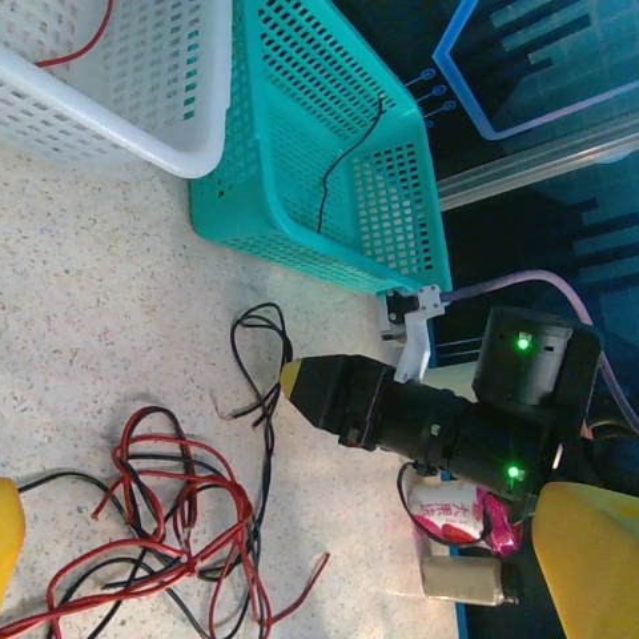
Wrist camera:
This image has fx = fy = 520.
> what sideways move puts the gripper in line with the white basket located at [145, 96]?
Should be 83 millimeters left.
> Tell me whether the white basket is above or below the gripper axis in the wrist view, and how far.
Roughly 50 millimeters up.
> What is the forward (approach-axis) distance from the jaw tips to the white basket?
279 millimeters.
